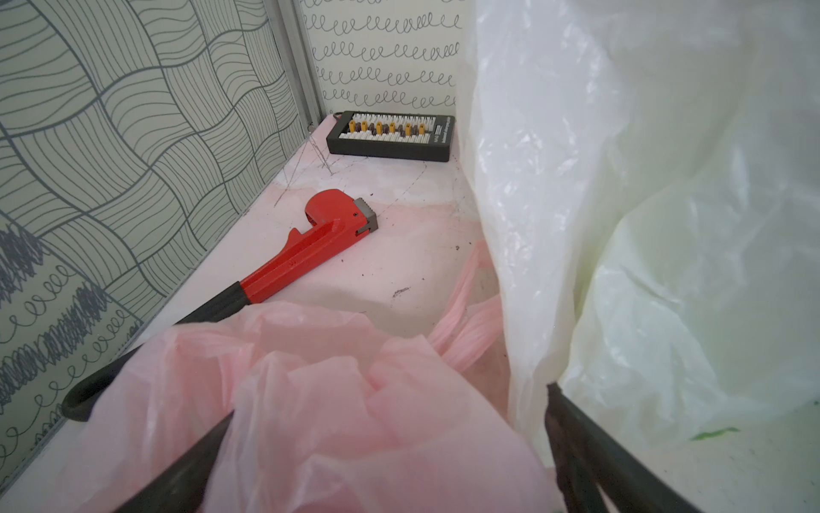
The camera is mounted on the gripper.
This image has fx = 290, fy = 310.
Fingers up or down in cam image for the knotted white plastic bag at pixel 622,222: up
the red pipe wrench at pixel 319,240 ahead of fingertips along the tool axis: 5.8 inches
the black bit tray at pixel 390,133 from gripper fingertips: 11.5 inches
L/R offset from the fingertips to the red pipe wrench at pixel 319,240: 2.7 inches left
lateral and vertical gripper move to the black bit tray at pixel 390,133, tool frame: 0.6 inches left and 2.0 inches up
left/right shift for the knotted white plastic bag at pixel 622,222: 3.0 inches right
